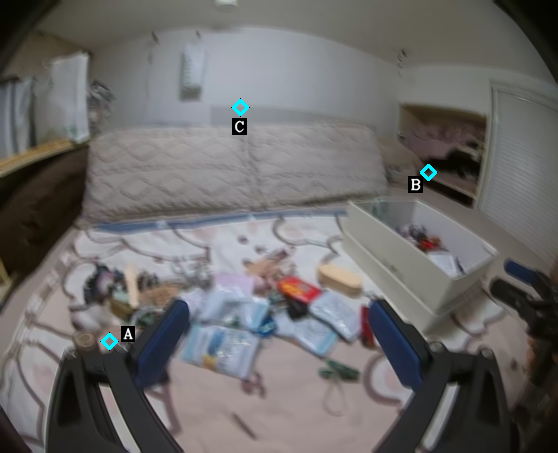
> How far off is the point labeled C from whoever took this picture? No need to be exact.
That's 1.07 metres.
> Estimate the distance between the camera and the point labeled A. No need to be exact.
I'd estimate 0.21 metres.
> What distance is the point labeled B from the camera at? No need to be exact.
I'd estimate 1.25 metres.
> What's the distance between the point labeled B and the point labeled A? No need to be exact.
Looks like 1.83 metres.
